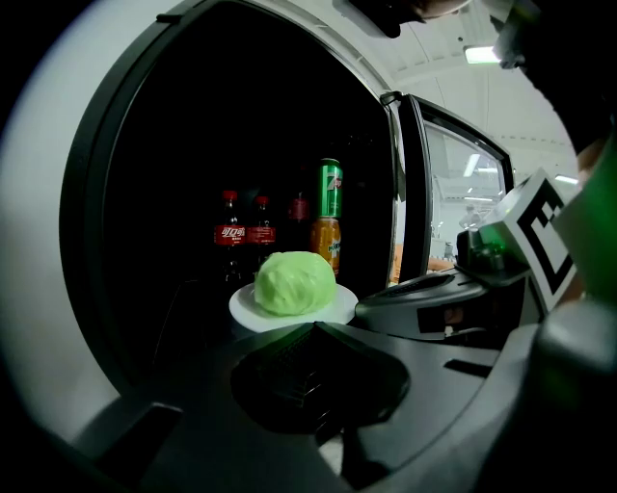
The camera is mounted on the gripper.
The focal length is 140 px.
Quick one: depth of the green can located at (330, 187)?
~24.1 centimetres

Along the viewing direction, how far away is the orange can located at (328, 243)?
~25.2 centimetres

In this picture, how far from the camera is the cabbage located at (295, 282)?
~13.9 centimetres

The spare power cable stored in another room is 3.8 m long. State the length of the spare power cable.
3.8 m

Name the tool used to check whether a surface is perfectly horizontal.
A spirit level

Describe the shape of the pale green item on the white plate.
It is roundish and slightly lumpy, like a somewhat flattened ball.

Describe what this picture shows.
A wide-angle view from a gripper shows a pale green cabbage-like item on a white plate in front of an open dark cabinet holding drink bottles and cans, with a bright white-ceilinged room to the right.

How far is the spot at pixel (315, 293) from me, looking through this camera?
~14.1 centimetres

